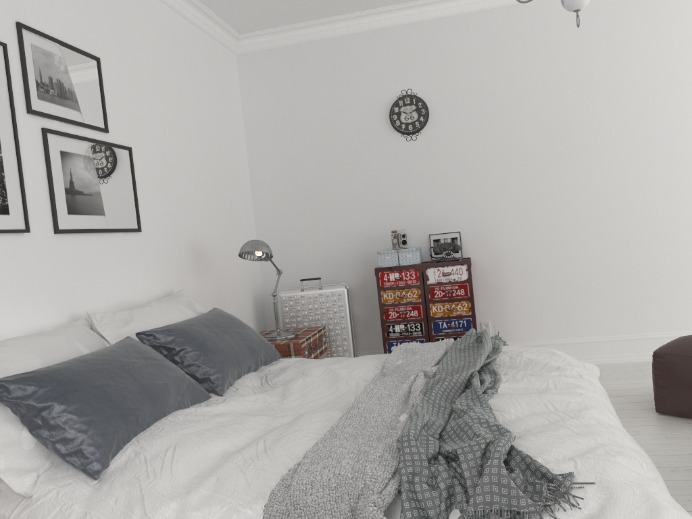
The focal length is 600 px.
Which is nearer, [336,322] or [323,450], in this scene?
[323,450]

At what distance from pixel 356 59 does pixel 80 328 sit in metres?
3.36

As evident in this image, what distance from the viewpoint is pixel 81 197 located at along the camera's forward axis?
116 inches

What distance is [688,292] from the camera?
4.58 meters

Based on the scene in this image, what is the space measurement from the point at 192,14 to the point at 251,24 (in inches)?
25.8

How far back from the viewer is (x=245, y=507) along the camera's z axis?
165cm

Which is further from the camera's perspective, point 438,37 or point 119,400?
point 438,37

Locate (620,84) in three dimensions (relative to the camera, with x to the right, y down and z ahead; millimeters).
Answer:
(2104, -1341, 4601)

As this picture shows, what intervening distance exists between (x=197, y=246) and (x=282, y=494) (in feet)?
9.15

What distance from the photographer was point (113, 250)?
3188 millimetres

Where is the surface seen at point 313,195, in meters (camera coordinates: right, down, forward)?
(-0.28, -0.55, 5.16)

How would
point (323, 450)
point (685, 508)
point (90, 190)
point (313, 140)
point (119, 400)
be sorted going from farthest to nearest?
point (313, 140)
point (90, 190)
point (685, 508)
point (119, 400)
point (323, 450)

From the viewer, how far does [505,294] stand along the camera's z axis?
4.87 metres

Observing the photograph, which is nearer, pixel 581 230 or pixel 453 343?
pixel 453 343

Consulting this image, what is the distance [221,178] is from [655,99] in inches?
133

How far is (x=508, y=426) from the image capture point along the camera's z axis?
2032 mm

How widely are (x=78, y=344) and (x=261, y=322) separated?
283 centimetres

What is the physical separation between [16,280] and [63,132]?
2.57ft

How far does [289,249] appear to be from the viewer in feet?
17.2

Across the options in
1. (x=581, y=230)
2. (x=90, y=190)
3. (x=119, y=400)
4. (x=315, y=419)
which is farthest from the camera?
(x=581, y=230)

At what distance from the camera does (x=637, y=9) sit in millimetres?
4547

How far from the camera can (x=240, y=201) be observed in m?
5.00

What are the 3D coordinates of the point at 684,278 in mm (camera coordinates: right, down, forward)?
(2591, 147, 4582)
